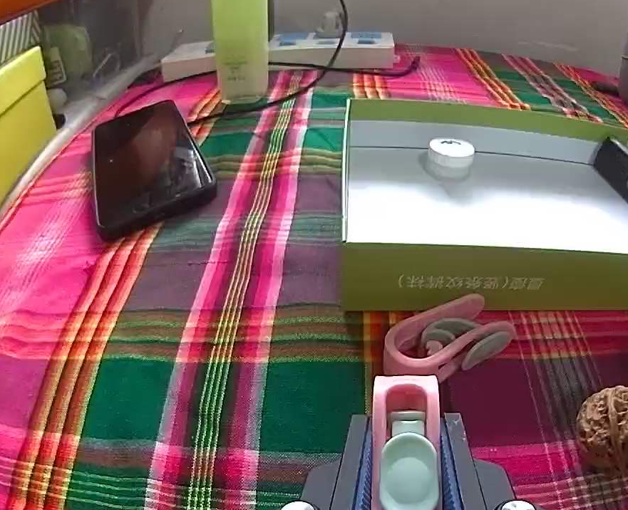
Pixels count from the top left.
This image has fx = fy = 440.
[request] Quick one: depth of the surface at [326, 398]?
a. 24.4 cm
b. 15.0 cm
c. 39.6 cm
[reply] b
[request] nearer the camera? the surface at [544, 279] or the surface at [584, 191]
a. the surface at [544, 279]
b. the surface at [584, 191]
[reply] a
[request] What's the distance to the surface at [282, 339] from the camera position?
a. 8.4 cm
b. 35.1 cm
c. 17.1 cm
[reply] c
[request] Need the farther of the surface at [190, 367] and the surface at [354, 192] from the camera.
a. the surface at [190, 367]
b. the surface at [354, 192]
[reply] b
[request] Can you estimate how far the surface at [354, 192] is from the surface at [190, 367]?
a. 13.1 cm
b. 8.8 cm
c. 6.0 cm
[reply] a
